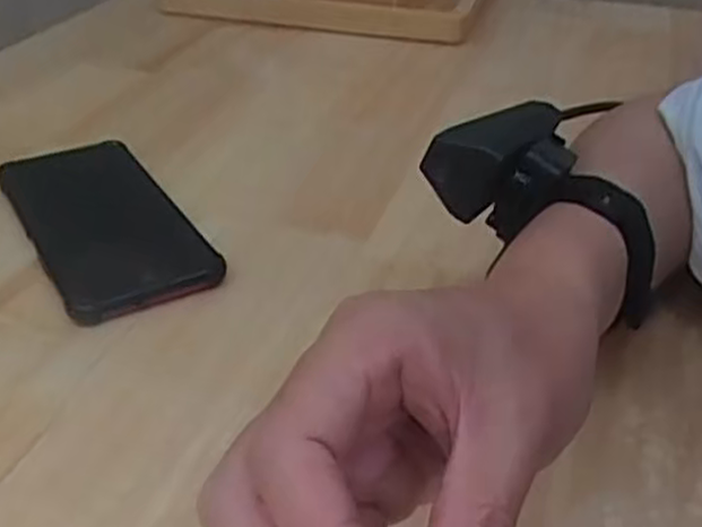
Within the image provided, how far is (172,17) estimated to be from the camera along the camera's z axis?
2.679ft

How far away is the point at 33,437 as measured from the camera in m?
0.319

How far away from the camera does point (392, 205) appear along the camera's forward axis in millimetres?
467

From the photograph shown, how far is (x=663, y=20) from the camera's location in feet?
2.583

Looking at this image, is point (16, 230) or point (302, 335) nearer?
point (302, 335)

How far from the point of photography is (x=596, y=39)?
74.4cm

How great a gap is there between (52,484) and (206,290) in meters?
0.126

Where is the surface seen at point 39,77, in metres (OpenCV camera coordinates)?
(-0.252, -0.150, 0.651)

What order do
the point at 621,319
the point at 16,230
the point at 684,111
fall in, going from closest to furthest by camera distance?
the point at 621,319 → the point at 684,111 → the point at 16,230

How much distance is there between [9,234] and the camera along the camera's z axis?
439mm

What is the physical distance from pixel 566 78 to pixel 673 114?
0.342m

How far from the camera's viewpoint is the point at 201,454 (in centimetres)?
31.8

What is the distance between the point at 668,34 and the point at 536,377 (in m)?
0.664

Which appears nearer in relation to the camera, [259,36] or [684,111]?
[684,111]

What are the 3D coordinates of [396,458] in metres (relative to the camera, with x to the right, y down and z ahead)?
(0.012, 0.050, 0.207)

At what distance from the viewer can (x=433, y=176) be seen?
0.314 metres

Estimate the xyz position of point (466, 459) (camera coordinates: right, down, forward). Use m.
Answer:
(0.026, 0.045, 0.185)

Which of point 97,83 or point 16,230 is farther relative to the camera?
point 97,83

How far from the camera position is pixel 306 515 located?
0.159 m

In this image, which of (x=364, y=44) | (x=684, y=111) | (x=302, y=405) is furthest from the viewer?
(x=364, y=44)

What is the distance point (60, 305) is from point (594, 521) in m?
0.255

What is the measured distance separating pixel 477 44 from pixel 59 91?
36.9 centimetres

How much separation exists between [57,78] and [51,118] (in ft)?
0.227
